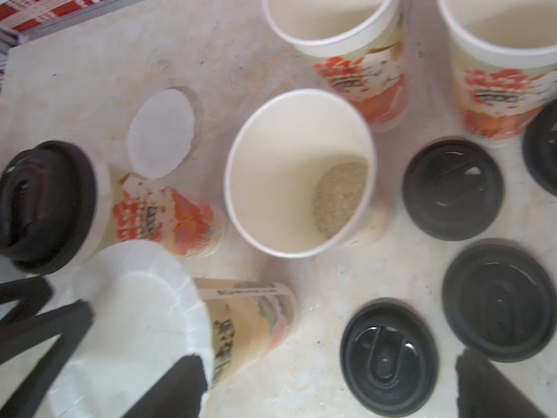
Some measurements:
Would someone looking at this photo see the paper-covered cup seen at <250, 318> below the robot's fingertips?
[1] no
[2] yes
1
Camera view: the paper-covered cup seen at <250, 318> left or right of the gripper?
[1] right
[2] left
2
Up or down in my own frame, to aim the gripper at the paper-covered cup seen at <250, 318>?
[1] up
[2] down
2
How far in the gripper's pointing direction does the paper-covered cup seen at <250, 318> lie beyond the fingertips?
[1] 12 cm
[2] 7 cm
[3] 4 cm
1
